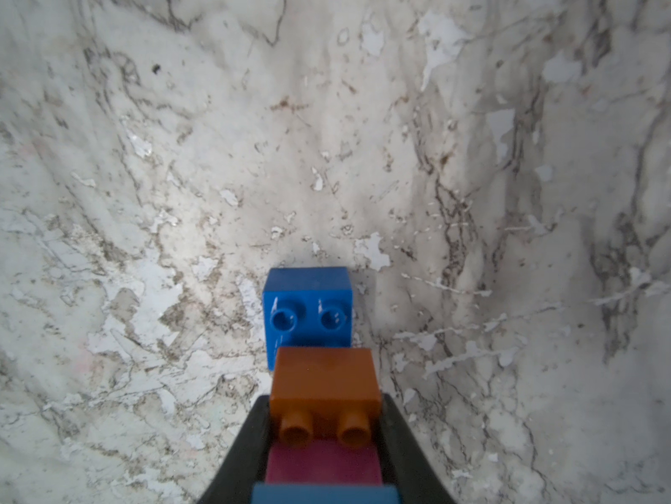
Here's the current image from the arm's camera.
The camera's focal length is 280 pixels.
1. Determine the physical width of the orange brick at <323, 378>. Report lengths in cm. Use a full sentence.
The true width of the orange brick at <323, 378> is 2.9 cm.
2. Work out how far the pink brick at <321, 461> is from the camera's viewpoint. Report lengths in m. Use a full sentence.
The distance between the lens and the pink brick at <321, 461> is 0.072 m.
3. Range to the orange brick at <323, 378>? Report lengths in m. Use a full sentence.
From the viewpoint of this photo, the orange brick at <323, 378> is 0.081 m away.
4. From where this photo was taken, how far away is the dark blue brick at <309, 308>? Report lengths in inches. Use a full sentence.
The distance from the camera to the dark blue brick at <309, 308> is 3.8 in.
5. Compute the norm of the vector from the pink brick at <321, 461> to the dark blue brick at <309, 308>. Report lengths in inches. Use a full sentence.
A string stretched from the pink brick at <321, 461> to the dark blue brick at <309, 308> would measure 1.6 in.
